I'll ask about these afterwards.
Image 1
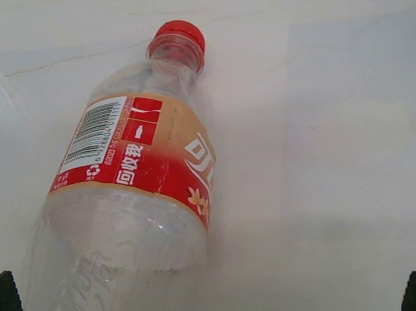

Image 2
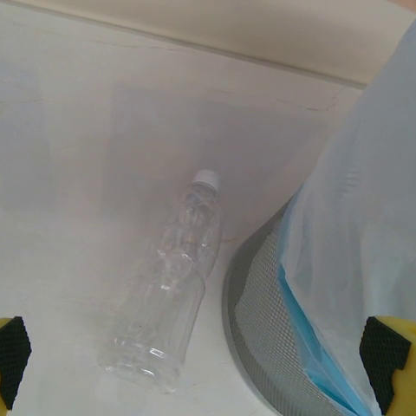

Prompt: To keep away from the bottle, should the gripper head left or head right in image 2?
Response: right

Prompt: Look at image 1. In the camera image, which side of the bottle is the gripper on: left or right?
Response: right

